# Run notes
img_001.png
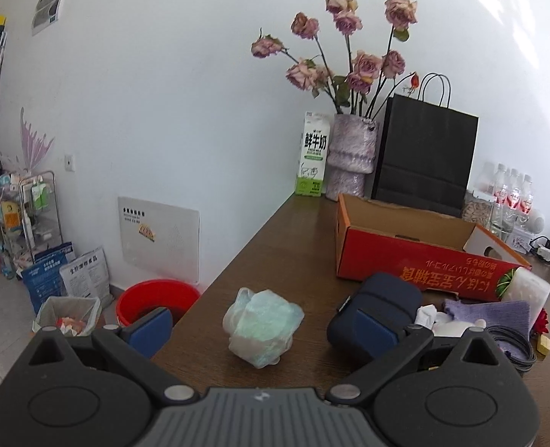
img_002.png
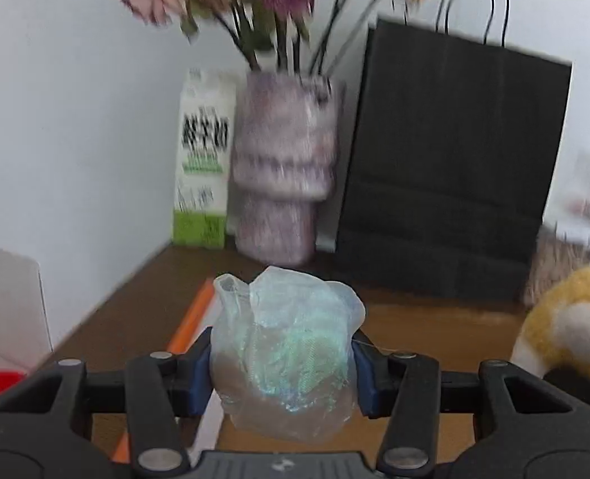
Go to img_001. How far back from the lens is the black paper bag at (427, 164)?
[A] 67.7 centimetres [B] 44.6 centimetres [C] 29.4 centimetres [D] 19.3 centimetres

[A]

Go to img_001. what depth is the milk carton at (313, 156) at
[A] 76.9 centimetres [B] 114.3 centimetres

[A]

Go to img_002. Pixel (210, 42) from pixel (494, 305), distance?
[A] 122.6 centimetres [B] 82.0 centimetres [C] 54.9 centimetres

[C]

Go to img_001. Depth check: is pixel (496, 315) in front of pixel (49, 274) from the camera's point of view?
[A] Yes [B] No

[A]

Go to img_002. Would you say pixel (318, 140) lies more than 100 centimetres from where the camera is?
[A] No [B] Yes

[A]

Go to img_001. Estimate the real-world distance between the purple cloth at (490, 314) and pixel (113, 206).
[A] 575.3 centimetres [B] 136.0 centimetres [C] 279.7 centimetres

[B]

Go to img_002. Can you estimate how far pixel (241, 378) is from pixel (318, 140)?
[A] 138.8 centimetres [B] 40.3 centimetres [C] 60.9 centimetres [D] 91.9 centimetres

[B]

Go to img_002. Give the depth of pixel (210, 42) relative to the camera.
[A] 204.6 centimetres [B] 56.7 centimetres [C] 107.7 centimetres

[B]

